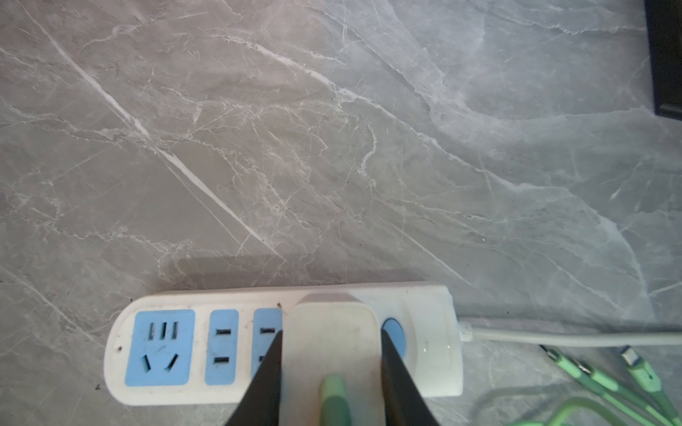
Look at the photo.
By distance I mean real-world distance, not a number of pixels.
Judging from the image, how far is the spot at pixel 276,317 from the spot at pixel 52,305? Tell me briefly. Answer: About 6.3in apart.
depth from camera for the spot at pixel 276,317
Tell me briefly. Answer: 5.1in or so.
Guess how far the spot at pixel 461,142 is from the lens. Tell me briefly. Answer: About 7.4in.
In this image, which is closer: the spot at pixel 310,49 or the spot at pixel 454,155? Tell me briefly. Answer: Closer: the spot at pixel 454,155
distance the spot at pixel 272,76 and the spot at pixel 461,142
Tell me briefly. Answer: roughly 6.5in
